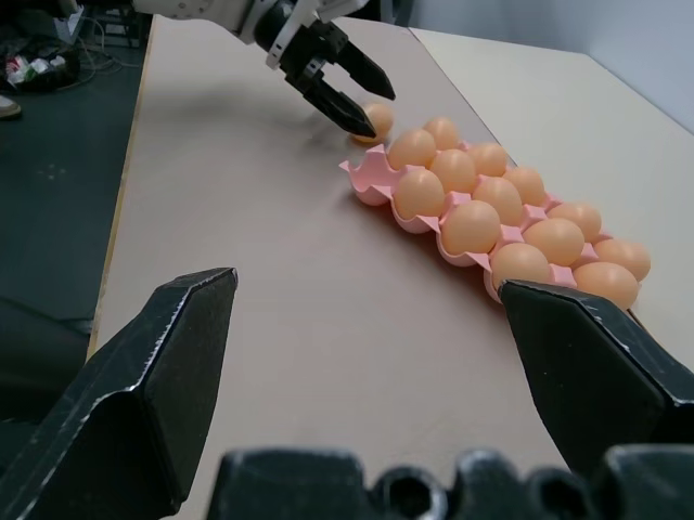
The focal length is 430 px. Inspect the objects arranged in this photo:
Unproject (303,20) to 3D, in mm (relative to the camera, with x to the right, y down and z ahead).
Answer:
(-31, -195, 346)

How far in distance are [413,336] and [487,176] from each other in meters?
0.16

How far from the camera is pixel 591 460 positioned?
2.74 inches

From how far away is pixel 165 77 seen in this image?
44.5 centimetres

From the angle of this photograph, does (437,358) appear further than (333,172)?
No

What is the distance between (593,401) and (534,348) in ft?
0.06

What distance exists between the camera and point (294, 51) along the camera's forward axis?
358 millimetres

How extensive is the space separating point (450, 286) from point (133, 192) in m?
0.25

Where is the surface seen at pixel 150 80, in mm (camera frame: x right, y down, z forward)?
(-197, -183, 436)

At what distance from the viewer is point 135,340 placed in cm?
6.4

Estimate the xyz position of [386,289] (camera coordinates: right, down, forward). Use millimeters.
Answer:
(32, 22, 305)

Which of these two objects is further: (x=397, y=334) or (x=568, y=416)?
(x=397, y=334)

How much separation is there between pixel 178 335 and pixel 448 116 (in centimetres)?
49.3

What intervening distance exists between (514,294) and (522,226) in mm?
256

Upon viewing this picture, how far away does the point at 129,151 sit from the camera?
1.156 ft

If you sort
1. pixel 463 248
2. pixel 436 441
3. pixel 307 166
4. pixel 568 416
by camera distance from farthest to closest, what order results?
pixel 307 166 → pixel 463 248 → pixel 436 441 → pixel 568 416

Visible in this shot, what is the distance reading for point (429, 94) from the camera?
53.9cm

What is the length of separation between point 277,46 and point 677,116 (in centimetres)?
63.5

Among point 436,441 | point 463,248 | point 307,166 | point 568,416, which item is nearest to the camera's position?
point 568,416

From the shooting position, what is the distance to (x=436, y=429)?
234 mm

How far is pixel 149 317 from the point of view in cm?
6.8

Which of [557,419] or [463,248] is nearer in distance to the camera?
[557,419]

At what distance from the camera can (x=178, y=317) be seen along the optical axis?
68 millimetres
